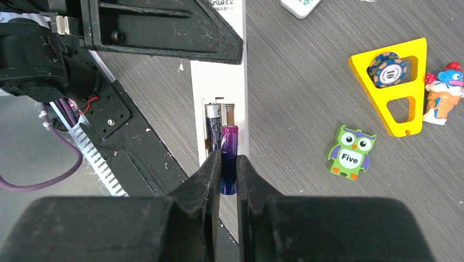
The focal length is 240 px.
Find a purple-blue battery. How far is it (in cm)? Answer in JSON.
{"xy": [229, 141], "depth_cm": 14.1}
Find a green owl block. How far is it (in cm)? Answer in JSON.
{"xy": [347, 155], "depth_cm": 32.5}
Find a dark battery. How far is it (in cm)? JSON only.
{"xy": [213, 107], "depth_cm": 16.1}
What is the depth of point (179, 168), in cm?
38.2
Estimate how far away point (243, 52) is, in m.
0.147
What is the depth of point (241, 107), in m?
0.158
